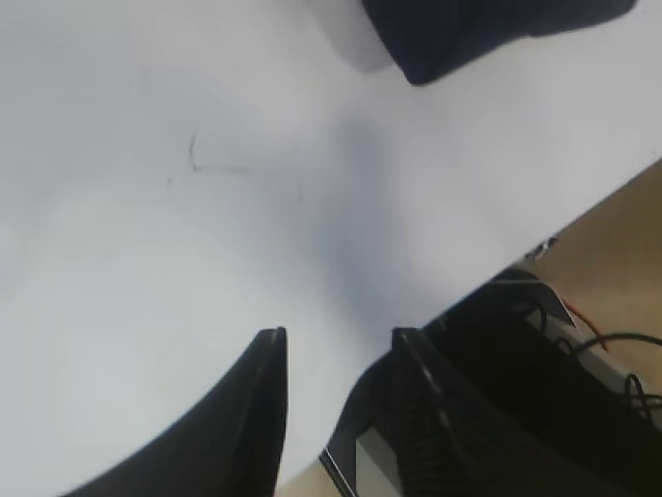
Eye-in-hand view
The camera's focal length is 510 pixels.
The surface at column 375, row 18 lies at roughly 31.8 cm from the camera.
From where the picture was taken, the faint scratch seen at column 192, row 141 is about 30.3 cm away.
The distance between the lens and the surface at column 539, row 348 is 81.8 cm.
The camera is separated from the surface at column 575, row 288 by 118.3 cm.
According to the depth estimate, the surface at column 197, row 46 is 30.4 cm from the camera.
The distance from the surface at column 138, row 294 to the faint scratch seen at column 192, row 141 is 9.5 cm.
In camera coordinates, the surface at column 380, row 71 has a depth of 31.8 cm.
